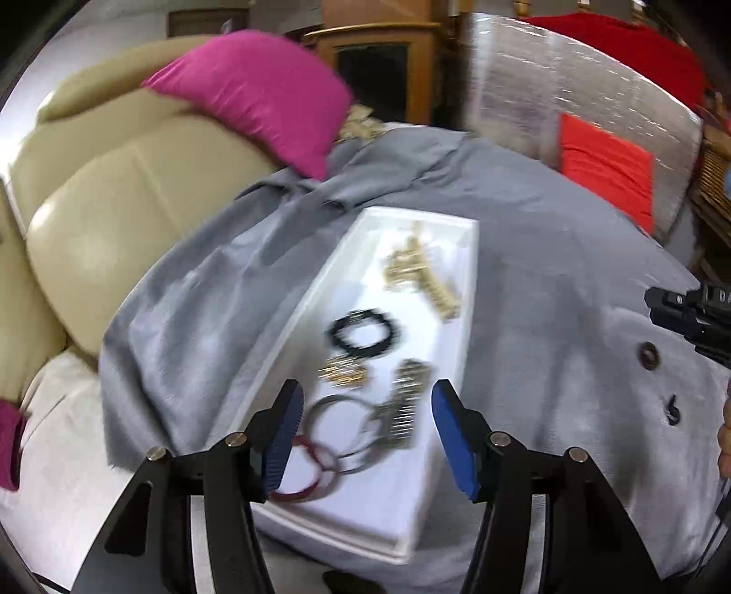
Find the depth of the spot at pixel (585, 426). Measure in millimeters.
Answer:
Somewhere near 178 mm.
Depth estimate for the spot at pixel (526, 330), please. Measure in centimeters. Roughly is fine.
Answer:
Roughly 26 cm from the viewpoint.
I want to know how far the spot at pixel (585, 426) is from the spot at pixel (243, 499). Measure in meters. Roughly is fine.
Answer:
My estimate is 0.27 m.
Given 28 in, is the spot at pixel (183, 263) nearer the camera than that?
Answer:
Yep
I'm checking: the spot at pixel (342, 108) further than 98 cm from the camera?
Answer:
Nope
